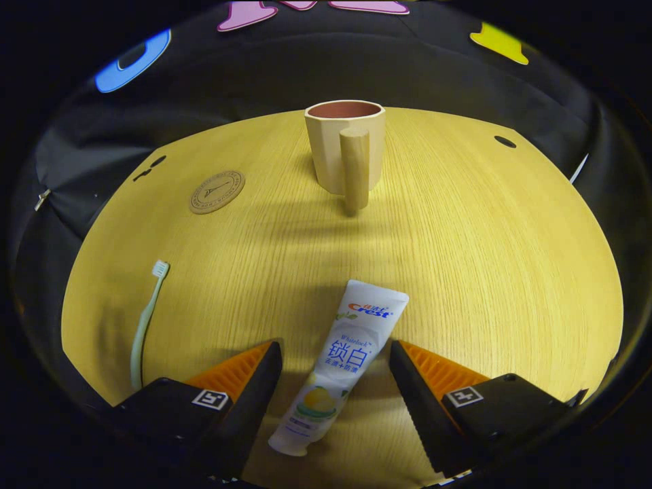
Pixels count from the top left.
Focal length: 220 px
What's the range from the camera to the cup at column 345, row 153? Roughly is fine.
around 15 centimeters
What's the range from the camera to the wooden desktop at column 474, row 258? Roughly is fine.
around 17 centimeters
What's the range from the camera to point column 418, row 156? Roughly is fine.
around 27 centimeters
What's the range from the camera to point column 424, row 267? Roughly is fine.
around 17 centimeters
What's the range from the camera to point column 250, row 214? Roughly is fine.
around 24 centimeters
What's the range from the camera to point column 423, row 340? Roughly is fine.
around 14 centimeters
